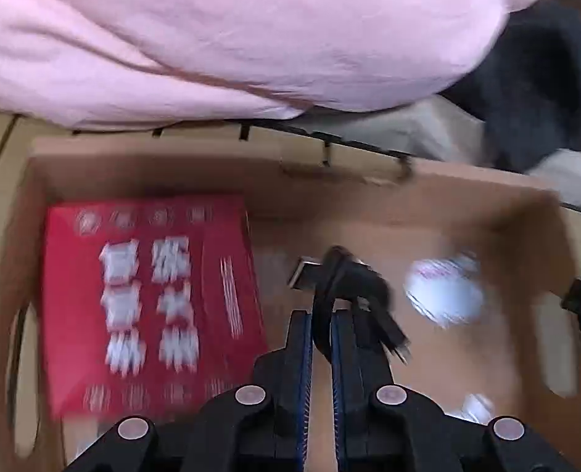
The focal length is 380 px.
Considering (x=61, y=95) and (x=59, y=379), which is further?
(x=61, y=95)

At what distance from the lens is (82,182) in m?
0.161

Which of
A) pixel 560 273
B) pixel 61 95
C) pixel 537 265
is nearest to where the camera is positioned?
pixel 61 95

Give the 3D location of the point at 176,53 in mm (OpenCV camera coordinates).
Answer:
(-56, -87, 162)

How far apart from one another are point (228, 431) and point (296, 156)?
0.135 m

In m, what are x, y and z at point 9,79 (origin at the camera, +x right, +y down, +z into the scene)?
(-0.159, -0.084, 0.155)

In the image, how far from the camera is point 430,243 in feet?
0.807

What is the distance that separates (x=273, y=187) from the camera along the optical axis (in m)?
0.188

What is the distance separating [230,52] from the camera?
163 mm

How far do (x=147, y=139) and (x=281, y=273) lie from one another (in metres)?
0.105

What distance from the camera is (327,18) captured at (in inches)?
5.95

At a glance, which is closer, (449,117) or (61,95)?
(61,95)

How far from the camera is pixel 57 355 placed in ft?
0.470

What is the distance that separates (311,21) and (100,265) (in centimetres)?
14.8

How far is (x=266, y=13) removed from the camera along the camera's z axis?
14.7cm

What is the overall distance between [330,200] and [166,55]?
116 mm

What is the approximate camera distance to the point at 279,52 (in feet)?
0.544

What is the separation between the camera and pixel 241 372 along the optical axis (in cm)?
16.1

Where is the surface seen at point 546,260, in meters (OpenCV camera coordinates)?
(0.173, 0.018, 0.215)

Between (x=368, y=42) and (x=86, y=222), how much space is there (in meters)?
0.163

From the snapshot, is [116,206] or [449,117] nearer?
[116,206]

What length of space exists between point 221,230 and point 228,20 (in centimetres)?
9.8

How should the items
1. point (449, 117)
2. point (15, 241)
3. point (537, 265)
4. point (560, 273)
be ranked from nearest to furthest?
point (15, 241)
point (560, 273)
point (537, 265)
point (449, 117)
